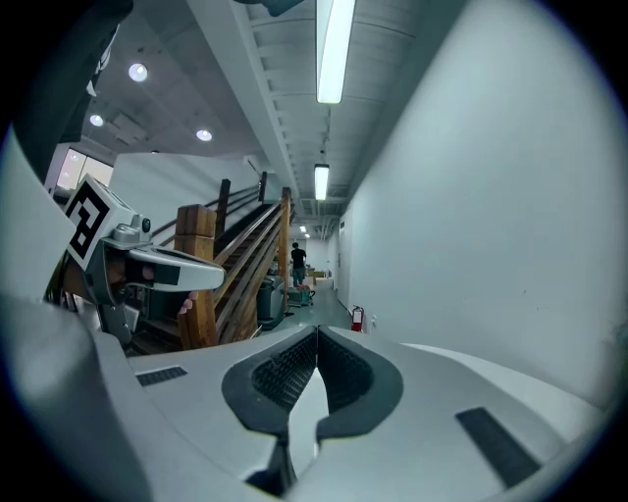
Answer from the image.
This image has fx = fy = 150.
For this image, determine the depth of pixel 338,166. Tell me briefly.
2.37 m or so.
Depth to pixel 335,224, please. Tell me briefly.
4.50 m or so.
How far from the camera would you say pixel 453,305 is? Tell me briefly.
0.51 m, roughly.
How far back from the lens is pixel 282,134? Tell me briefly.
1.59 m from the camera.
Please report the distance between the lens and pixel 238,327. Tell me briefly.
1.29 m or so.
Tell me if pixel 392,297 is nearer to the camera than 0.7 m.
No
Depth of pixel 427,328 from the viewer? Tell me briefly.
The depth is 0.66 m.
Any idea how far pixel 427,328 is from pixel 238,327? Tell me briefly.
Straight line: 1.57 m.
